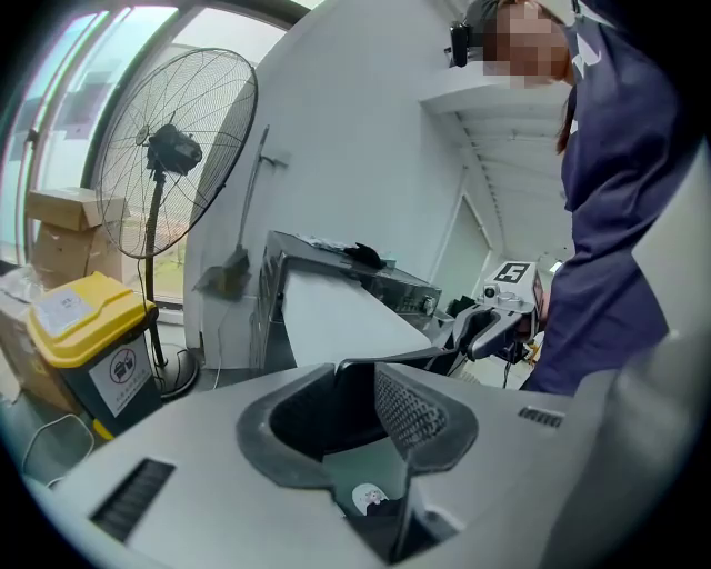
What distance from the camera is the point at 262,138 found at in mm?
636

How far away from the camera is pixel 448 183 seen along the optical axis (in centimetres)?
176.0

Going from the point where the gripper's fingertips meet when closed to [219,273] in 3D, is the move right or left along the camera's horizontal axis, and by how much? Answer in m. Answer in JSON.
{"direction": "left", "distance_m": 0.663}

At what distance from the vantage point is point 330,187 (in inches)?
39.50

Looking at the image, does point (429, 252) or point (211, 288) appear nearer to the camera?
point (211, 288)

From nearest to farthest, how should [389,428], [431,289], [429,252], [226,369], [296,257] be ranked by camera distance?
[389,428] → [296,257] → [431,289] → [226,369] → [429,252]

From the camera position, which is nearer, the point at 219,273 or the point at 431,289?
the point at 431,289

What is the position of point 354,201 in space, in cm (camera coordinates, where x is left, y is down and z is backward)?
(-0.4, -58.2, -114.9)

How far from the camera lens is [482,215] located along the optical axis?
280.6cm

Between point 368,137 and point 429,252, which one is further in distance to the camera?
point 429,252

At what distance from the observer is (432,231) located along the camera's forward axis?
190.0 centimetres

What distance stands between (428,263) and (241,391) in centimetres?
229.2

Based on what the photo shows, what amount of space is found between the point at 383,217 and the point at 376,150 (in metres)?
0.54

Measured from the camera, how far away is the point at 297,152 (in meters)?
0.80

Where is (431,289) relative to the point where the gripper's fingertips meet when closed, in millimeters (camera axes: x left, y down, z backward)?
(-268, -26, -459)

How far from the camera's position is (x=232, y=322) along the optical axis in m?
0.74

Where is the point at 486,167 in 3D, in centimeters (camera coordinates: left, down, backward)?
(-200.4, -175.0, -187.1)

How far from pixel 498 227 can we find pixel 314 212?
184.91 inches

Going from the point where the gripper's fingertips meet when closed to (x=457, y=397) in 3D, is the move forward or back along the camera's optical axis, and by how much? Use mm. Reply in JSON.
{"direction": "back", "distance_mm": 53}

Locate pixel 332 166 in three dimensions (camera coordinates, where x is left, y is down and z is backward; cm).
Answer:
(13.9, -74.6, -95.3)

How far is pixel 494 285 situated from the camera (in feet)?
0.75

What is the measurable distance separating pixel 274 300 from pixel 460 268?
3.59 m

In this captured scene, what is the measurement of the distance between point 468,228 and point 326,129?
2.98 meters

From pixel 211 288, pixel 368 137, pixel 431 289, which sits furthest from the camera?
pixel 368 137

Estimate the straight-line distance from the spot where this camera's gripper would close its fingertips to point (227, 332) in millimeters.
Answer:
954

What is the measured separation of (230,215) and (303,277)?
752 millimetres

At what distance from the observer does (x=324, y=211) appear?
1049 mm
